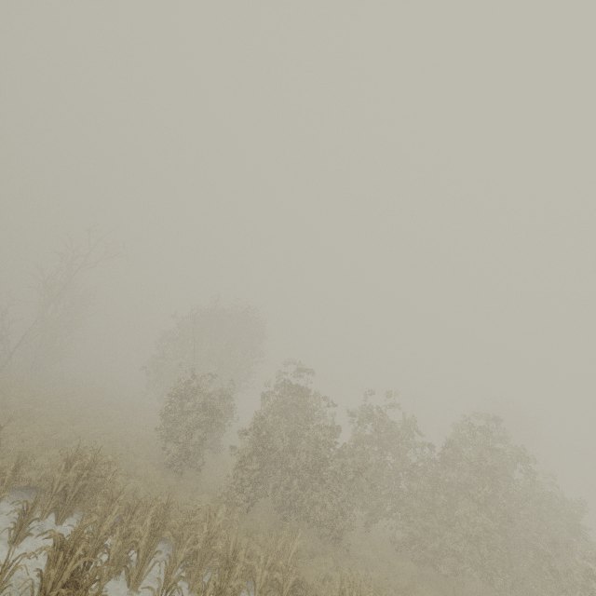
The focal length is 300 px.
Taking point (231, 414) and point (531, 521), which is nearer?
point (531, 521)

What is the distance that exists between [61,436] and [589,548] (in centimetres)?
2520

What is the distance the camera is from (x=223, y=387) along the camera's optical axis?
18.4 metres

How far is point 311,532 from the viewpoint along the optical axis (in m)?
13.0

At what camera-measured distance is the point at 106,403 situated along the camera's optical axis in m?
26.7

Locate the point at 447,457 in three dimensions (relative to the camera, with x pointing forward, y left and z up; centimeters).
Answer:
(1366, -685, -732)

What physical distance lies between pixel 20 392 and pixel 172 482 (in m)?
14.5

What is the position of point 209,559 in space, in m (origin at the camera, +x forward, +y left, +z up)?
(7.71, 2.28, -6.76)

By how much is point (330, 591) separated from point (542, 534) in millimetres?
10724

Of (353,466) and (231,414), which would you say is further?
(231,414)

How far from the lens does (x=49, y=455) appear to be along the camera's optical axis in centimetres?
1189

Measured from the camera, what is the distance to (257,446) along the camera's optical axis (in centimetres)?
1360

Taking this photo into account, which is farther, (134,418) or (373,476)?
(134,418)

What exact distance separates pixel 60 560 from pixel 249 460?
7.46 m

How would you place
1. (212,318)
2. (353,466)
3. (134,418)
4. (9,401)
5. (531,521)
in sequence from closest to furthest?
(353,466) → (531,521) → (9,401) → (134,418) → (212,318)

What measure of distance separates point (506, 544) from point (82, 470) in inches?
654

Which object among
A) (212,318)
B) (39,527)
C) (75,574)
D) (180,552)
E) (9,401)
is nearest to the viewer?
(75,574)

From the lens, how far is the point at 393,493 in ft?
47.3

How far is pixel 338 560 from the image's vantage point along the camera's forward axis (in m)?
11.5

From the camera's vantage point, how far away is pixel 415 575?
11586 millimetres

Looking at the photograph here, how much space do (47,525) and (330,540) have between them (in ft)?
31.6
